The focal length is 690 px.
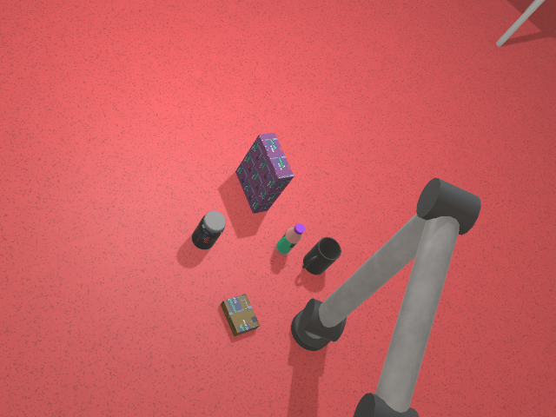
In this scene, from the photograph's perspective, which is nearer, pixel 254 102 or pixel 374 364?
pixel 374 364

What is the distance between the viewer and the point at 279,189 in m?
2.034

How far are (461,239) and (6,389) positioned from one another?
1538mm

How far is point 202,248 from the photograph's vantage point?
1.977 metres

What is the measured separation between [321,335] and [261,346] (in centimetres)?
16.6

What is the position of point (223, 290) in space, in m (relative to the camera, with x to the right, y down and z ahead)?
(-0.153, 0.232, 1.955)

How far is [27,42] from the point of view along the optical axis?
6.922 feet

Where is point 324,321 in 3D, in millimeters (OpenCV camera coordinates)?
(125, 303, 1869)

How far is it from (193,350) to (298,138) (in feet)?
2.799

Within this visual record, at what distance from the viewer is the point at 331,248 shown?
2.088 metres

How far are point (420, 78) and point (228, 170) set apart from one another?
1014 mm

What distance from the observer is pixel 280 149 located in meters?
2.015

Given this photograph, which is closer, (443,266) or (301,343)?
(443,266)

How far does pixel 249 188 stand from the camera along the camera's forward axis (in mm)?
2113

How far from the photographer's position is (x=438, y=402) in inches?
80.69

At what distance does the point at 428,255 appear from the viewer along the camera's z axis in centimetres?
141.5

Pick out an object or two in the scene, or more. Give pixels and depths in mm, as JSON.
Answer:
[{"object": "mug", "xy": [317, 260], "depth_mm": 2040}, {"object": "jar", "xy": [208, 230], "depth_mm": 1903}]

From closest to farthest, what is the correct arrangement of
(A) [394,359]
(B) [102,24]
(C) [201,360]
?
1. (A) [394,359]
2. (C) [201,360]
3. (B) [102,24]
